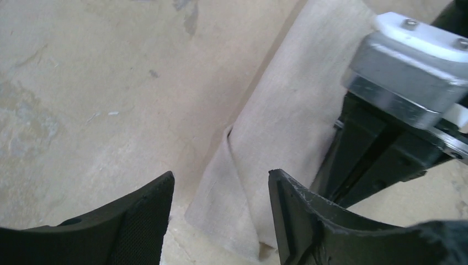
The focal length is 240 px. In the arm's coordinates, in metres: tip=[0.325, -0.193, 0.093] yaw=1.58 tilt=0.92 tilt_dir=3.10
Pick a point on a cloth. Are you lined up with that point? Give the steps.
Cloth: pixel (278, 136)
Where the gripper would land, going straight down: (223, 168)
Error right in the picture ≈ 0.054 m
Error up in the picture ≈ 0.031 m
Picture right, in the arm's axes = (cos(yaw), sin(yaw)) = (cos(1.58), sin(1.58)) = (-0.009, 1.000)
Picture up, in the arm's axes = (-sin(yaw), cos(yaw)) = (-1.000, -0.009)
Move = error right · picture right + error up · picture up = 0.054 · (-0.009, 1.000) + 0.031 · (-1.000, -0.009) = (-0.031, 0.054) m
New position = tip + move = (0.325, -0.193) + (-0.031, 0.054) = (0.294, -0.139) m
Length of the move = √((-0.031)² + 0.054²) = 0.062 m
Lined up (within 0.02 m)? 0.062 ≥ 0.02, so no
